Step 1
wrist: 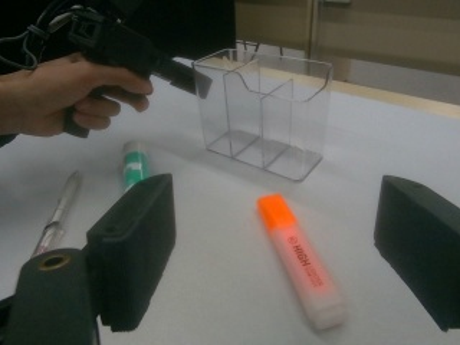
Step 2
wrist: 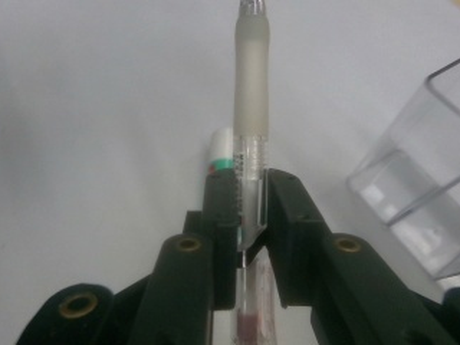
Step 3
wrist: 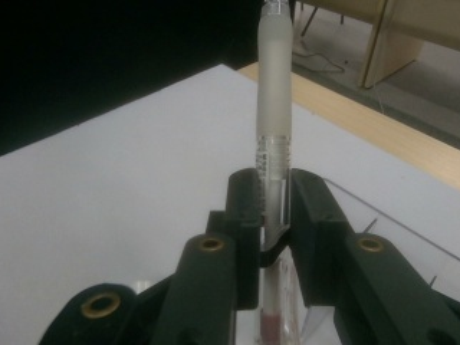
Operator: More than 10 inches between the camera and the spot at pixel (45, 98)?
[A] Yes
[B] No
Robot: [A]
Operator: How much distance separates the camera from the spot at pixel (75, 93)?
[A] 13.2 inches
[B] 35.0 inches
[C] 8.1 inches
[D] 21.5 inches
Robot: [D]
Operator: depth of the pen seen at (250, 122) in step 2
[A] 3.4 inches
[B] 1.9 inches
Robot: [A]
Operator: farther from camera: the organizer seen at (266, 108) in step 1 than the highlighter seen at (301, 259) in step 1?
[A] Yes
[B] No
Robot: [A]
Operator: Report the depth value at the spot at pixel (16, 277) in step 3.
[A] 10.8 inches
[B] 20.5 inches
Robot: [A]
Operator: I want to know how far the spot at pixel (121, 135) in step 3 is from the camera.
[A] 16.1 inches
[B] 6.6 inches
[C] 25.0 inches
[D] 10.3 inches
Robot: [A]
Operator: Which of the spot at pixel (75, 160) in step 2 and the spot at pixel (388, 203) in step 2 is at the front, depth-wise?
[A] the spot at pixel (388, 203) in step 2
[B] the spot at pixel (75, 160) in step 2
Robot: [A]
